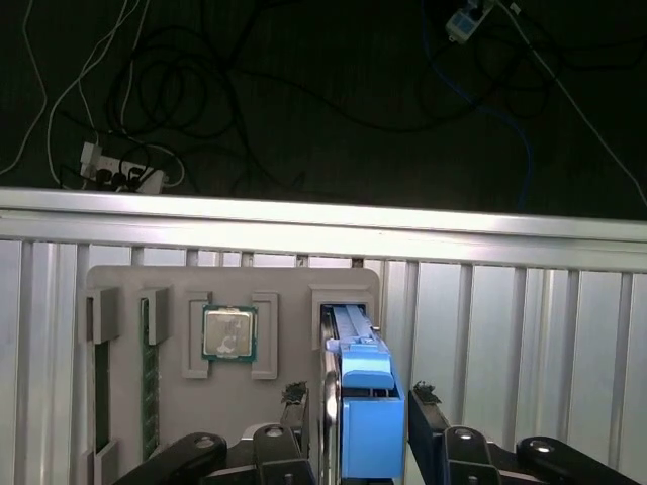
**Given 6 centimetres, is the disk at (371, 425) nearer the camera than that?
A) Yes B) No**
B

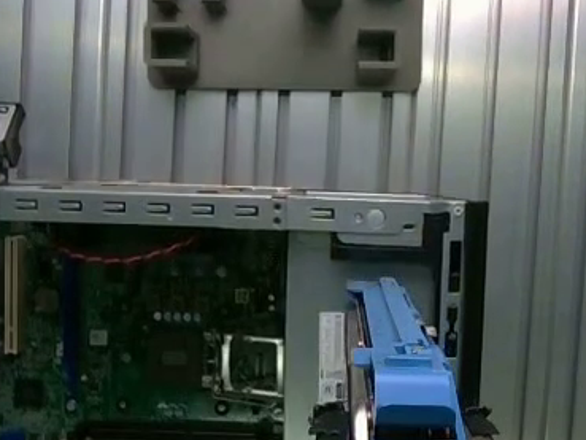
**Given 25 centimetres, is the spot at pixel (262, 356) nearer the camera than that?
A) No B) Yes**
A

